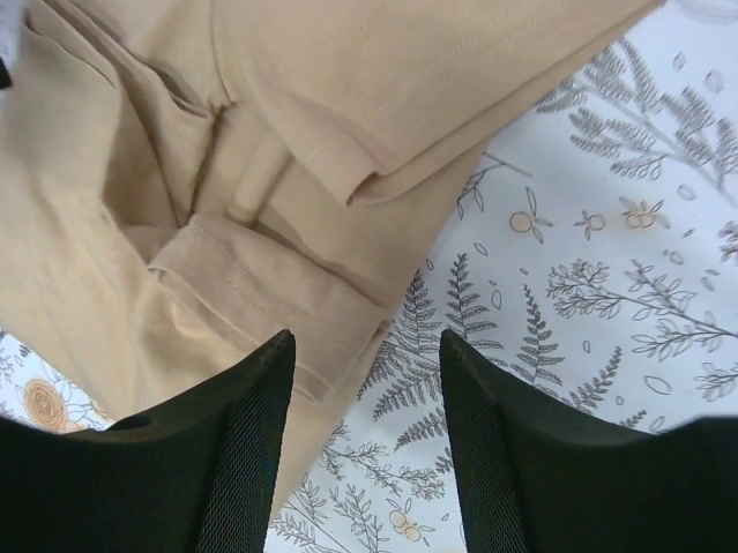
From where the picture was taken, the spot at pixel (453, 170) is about 182 mm away.
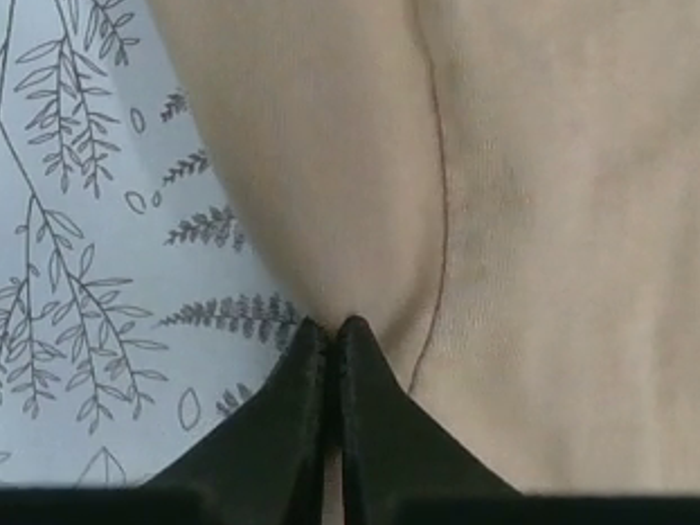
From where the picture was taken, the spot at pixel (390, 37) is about 168 mm away.
